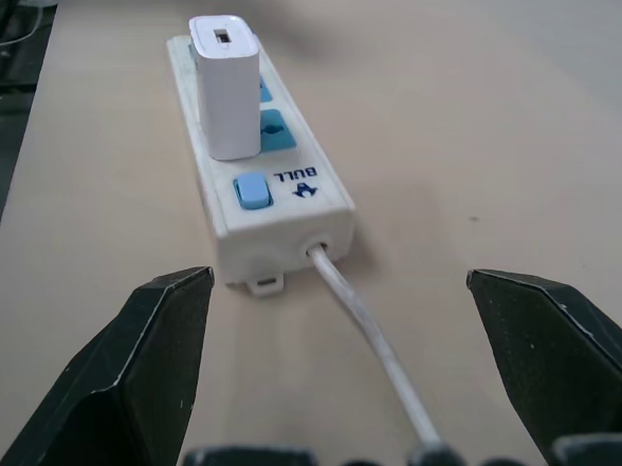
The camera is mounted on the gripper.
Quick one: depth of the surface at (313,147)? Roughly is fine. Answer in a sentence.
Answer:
The distance from the camera to the surface at (313,147) is 8 inches.
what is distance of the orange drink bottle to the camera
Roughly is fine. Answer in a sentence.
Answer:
I can't answer that: there isn't an orange drink bottle in the photo.
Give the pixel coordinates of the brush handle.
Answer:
I don't see any brush handle in this image.
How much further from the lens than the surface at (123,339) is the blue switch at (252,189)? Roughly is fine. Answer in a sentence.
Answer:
Relative to the surface at (123,339), the blue switch at (252,189) is further back by 4 inches.
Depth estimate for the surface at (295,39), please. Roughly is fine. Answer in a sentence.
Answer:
The camera is separated from the surface at (295,39) by 13 inches.
